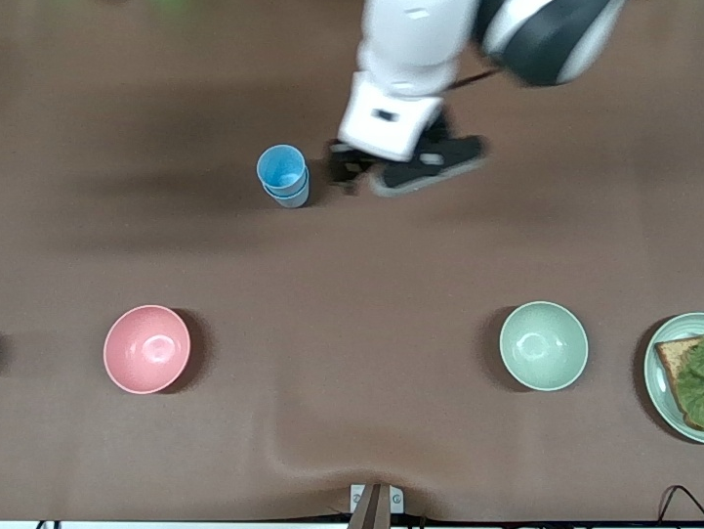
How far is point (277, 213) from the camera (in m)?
1.113
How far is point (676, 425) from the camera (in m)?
0.969
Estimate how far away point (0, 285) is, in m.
1.084
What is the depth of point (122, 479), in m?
0.974
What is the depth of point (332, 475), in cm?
95.0
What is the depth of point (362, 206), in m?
1.115
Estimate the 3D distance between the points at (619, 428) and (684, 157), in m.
0.480
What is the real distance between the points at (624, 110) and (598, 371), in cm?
46.8
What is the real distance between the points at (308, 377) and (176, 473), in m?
0.241
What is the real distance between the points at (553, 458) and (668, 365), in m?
0.229
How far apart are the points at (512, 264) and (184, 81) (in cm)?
68.6
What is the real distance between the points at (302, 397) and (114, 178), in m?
0.509
